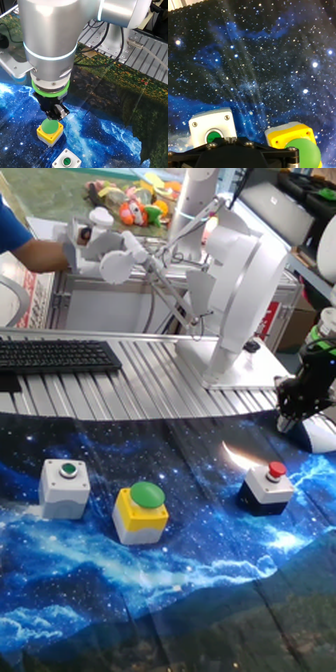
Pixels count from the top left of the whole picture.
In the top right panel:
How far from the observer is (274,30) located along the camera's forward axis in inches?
15.99

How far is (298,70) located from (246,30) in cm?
12.5

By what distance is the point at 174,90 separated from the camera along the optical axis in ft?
1.288

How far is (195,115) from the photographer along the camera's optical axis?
358mm

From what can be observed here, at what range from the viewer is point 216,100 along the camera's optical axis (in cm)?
40.2

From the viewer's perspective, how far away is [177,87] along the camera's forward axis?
39.3cm

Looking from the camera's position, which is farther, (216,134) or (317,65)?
(317,65)

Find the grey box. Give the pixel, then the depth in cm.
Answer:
[211, 125], 33.6 cm

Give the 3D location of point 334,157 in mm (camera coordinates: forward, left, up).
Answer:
(434, -161, -146)

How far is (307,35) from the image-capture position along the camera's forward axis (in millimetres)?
414

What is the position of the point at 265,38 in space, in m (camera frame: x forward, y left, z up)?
(0.405, -0.026, 0.086)

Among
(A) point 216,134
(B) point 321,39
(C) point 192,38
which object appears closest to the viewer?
(A) point 216,134

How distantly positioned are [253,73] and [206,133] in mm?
145

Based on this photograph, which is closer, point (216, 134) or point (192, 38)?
point (216, 134)

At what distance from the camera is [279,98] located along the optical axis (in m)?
0.416

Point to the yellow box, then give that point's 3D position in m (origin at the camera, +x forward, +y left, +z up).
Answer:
[290,133], at (0.340, -0.060, -0.078)

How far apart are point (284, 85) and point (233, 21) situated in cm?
15.6

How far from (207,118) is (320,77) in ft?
0.760

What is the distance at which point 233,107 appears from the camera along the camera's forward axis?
407mm
